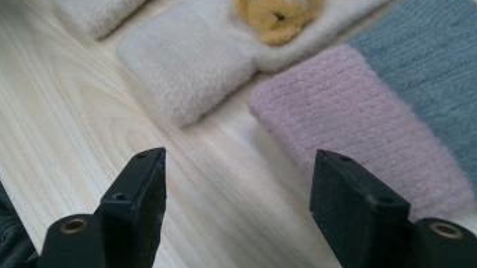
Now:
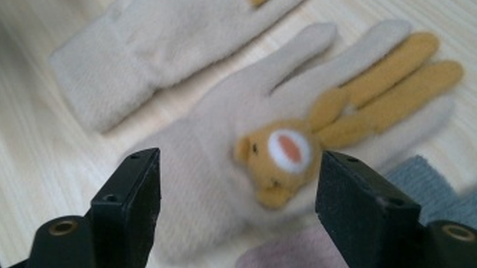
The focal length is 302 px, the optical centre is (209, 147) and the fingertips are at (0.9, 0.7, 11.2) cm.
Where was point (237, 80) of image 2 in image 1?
out of view
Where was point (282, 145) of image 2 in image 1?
out of view
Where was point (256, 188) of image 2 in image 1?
[260, 33]
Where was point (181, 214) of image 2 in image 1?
[184, 66]
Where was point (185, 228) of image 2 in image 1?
[190, 75]
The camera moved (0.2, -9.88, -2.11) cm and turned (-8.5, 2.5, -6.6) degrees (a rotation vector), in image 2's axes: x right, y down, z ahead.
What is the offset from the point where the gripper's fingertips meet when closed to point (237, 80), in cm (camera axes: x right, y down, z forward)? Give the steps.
Same point in image 1: out of view, so can't triangulate
Depth by eye ≈ 19.0 cm
Right of the camera = (x - centre x) * depth / focal length = (237 - 209) * 19.0 / 302 = 1.8 cm
Down from the camera = (y - centre y) * depth / focal length = (80 - 147) * 19.0 / 302 = -4.2 cm
From the fingertips = (right, down, depth) - fingertips = (1.8, -4.2, 19.0) - (0.9, 0.7, 11.2) = (0.9, -4.9, 7.8) cm
If I closed now, would that point be between the fingertips? no
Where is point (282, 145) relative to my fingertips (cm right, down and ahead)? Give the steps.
Same point in image 1: out of view, so can't triangulate
Depth by eye ≈ 15.2 cm
Right of the camera = (x - centre x) * depth / focal length = (282 - 209) * 15.2 / 302 = 3.7 cm
Down from the camera = (y - centre y) * depth / focal length = (145 - 147) * 15.2 / 302 = -0.1 cm
From the fingertips = (right, down, depth) - fingertips = (3.7, -0.1, 15.2) - (0.9, 0.7, 11.2) = (2.8, -0.8, 4.0) cm
If I closed now, would that point be between the fingertips? no
